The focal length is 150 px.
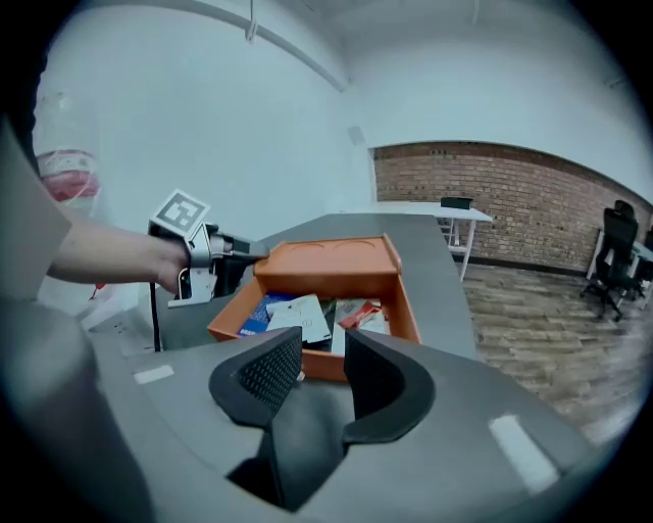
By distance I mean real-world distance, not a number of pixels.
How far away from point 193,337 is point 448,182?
206.0 cm

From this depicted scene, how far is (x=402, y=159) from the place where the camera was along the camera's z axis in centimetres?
142.5

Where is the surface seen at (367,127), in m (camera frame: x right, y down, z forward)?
(0.445, -1.402, 1.354)

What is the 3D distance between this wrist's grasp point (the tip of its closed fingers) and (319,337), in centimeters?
8.3

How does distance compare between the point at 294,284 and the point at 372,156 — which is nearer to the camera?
the point at 294,284

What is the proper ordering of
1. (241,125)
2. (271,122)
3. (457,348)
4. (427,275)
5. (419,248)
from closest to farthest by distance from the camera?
(457,348) < (427,275) < (419,248) < (241,125) < (271,122)

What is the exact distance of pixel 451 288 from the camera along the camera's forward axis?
238mm

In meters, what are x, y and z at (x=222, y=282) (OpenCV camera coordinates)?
(-0.175, 0.043, 0.230)

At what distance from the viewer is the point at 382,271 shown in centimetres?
21.2

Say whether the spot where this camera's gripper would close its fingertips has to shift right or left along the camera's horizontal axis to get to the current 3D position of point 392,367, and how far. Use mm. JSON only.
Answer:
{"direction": "right", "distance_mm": 36}

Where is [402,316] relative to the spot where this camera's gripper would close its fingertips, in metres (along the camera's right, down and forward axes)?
(0.099, 0.019, 0.064)

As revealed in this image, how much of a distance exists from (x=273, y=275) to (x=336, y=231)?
0.483 metres

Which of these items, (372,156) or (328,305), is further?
(372,156)

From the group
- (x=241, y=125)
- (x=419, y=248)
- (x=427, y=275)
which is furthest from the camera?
(x=241, y=125)

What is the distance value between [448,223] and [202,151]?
170.0cm

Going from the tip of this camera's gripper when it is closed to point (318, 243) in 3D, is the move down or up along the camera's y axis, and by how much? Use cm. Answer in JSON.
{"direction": "up", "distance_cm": 8.2}

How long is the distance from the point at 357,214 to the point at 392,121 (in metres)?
1.193

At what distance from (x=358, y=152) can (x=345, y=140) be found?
219 mm

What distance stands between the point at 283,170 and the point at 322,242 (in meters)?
0.671

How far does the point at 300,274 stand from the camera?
0.240 metres

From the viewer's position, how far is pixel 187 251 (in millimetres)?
157

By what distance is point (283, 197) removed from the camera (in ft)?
2.649

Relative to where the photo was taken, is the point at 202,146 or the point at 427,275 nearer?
the point at 427,275

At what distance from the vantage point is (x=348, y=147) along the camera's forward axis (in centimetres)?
137.2

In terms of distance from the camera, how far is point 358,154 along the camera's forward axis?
1471mm

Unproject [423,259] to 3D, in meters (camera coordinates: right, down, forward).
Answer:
(0.243, 0.008, 0.350)

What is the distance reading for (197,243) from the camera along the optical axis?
0.164 metres
